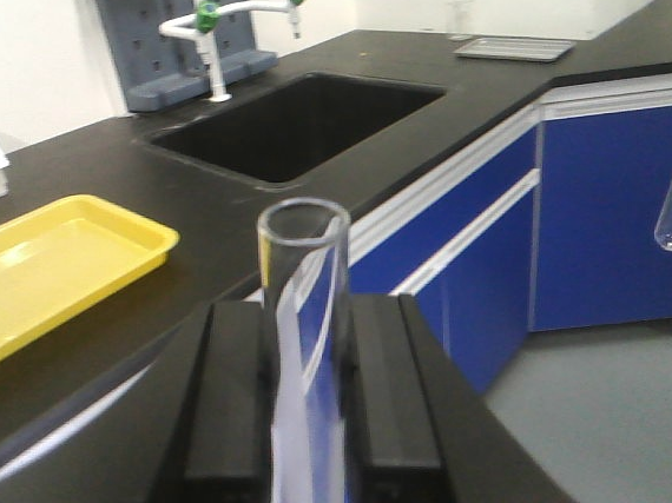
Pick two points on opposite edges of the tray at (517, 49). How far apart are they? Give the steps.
Actual size: about 24.3 cm
Opposite edges: (462, 47), (566, 51)
Size in the image = sqrt((566 - 462)^2 + (51 - 47)^2) = 104 px
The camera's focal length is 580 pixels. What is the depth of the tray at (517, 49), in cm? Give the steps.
Depth = focal length * actual size / size in the image = 580 * 24.3 / 104 = 135.5 cm
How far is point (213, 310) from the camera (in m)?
0.114
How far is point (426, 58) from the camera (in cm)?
143.9
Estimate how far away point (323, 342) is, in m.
0.108
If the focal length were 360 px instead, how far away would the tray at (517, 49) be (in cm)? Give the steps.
Depth = focal length * actual size / size in the image = 360 * 24.3 / 104 = 84.1 cm
